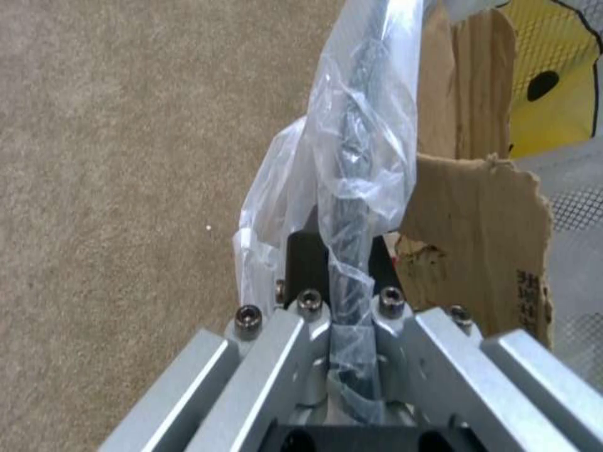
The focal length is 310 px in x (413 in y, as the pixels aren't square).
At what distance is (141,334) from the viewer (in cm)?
33.1

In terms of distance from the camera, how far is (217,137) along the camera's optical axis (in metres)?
0.41

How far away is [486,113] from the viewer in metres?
0.13

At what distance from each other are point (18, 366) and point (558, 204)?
482mm

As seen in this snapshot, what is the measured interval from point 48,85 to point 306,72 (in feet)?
1.15

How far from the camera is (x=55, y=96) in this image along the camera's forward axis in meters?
0.40

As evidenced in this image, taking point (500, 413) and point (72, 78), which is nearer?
point (500, 413)

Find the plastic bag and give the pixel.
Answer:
(351, 157)

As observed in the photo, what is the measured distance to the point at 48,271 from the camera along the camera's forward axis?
1.098 feet

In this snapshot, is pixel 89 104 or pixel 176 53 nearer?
pixel 89 104

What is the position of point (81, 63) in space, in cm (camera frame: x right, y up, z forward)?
(-29.9, 17.0, 41.4)

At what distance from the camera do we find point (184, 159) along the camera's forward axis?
0.40 metres

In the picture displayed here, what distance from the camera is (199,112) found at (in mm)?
419

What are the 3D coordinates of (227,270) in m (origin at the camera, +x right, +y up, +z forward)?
(-0.087, -0.038, 0.366)

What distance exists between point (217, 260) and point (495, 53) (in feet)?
1.03

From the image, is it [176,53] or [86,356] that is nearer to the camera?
[86,356]

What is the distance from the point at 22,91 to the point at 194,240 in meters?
0.27

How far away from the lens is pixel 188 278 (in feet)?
1.17
